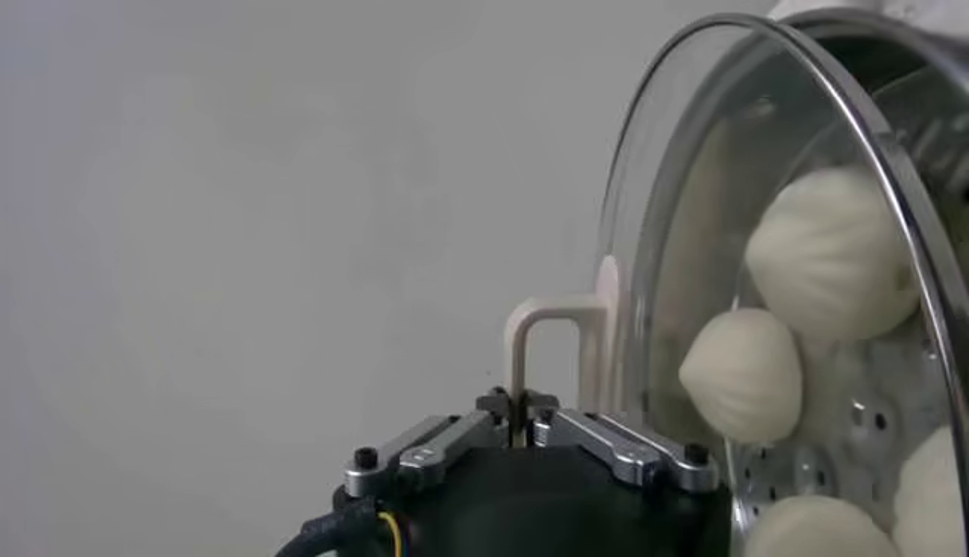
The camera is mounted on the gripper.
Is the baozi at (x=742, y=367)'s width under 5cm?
no
